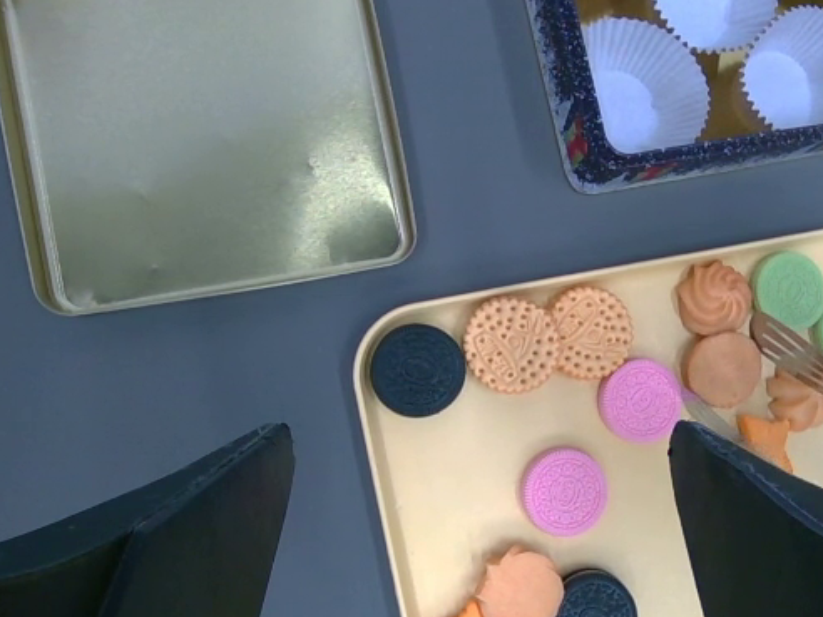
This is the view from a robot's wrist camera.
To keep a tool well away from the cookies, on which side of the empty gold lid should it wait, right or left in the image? left
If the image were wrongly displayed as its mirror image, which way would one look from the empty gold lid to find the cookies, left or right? left
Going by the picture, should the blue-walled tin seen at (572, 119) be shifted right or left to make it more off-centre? right
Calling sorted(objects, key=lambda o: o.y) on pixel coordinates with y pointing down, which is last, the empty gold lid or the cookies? the cookies
